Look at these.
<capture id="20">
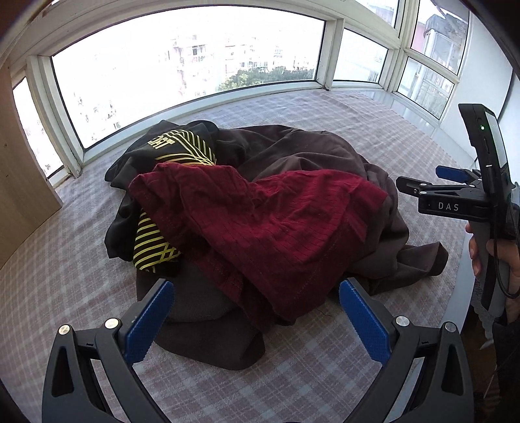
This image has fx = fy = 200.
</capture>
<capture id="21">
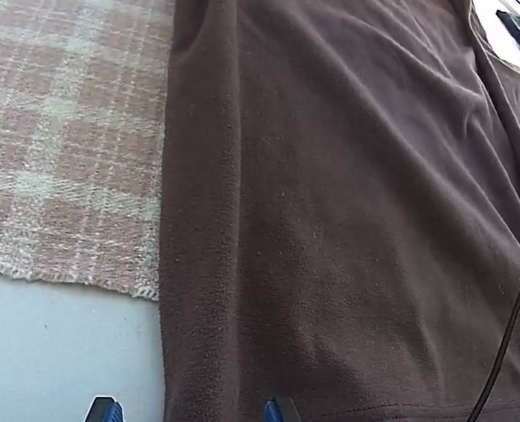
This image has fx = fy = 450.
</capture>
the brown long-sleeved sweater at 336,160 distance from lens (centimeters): 20
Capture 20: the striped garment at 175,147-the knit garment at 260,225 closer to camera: knit garment
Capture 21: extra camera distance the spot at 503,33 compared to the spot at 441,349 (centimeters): 35
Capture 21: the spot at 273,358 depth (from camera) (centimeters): 15
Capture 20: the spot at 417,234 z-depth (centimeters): 24
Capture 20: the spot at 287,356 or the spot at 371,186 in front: spot at 287,356
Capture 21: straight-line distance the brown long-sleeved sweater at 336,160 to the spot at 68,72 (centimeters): 12
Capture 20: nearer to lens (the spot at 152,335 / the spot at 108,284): spot at 152,335
